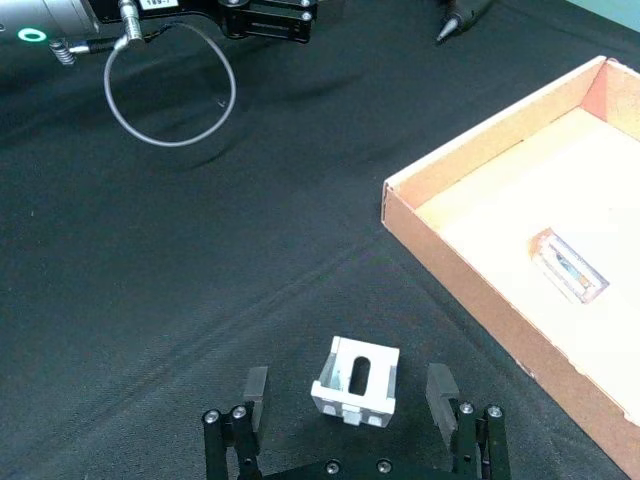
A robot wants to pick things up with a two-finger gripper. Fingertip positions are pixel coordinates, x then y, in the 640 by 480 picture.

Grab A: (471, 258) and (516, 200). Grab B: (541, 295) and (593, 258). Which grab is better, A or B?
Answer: B

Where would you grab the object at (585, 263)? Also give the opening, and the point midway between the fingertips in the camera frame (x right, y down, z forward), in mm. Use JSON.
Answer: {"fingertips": [[523, 213], [606, 331]], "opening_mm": 82, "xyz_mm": [141, 15, 228]}

